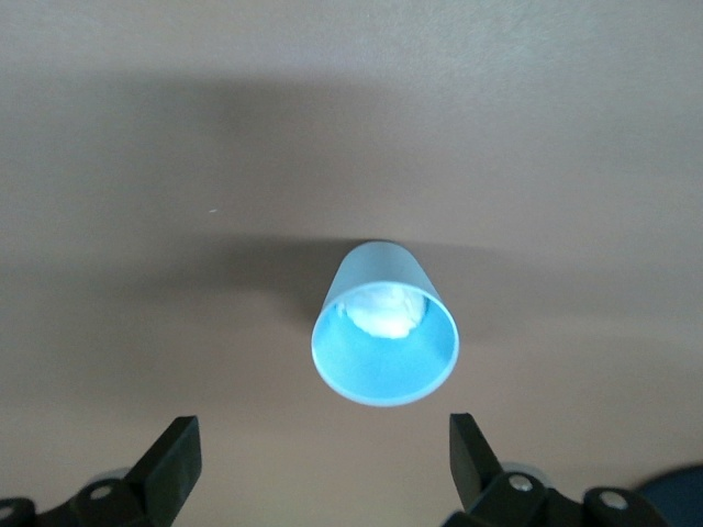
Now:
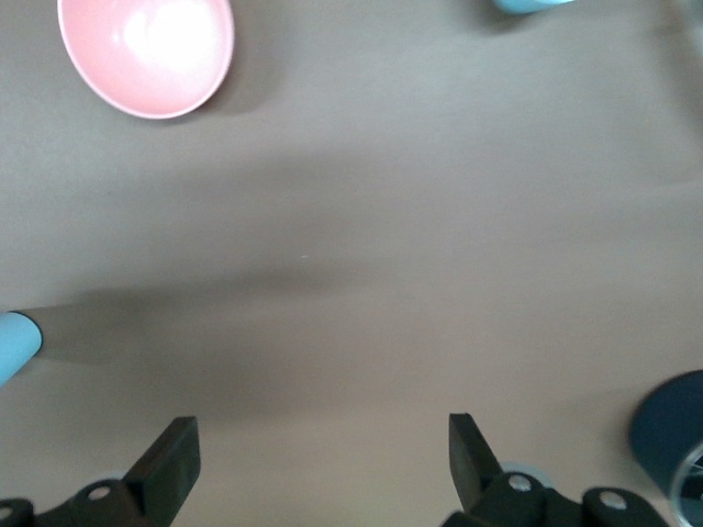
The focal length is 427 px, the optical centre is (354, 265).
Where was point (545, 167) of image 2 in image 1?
[618, 145]
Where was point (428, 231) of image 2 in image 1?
[410, 209]
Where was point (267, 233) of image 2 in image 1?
[148, 159]
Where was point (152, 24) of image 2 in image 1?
out of view
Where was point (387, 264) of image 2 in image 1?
[335, 246]
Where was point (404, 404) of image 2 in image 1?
[326, 440]
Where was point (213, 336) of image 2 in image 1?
[54, 302]
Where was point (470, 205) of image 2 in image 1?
[485, 182]
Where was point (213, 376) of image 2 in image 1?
[53, 356]
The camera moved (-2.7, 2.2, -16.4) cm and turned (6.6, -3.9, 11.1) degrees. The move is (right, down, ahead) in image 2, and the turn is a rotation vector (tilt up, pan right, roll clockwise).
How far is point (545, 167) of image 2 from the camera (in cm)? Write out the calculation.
Match in image 1: (618, 145)
Lens distortion: small
Without the rotation = (618, 145) rotated by (-6.6, 3.9, -11.1) degrees = (626, 141)
Shift in x = 626 - 545 = 81 px
Pixels from centre = 626 - 354 = 272 px
Depth = (focal length · move right - pixels from centre · move ahead) / shift = (427 · (-2.7) - 272 · (-16.4)) / 81 = (-1152.9 - (-4460.8)) / 81 = 3307.9 / 81 = 40.8 cm
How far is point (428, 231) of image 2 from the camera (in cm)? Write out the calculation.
Match in image 1: (410, 209)
Lens distortion: small
Without the rotation = (410, 209) rotated by (-6.6, 3.9, -11.1) degrees = (432, 245)
Shift in y = 245 - 231 = 14 px
Pixels from centre = 245 - 265 = -20 px
Depth = (focal length · move down - pixels from centre · move ahead) / shift = (427 · 2.2 - (-20) · (-16.4)) / 14 = (939.4 - 328) / 14 = 611.4 / 14 = 43.7 cm
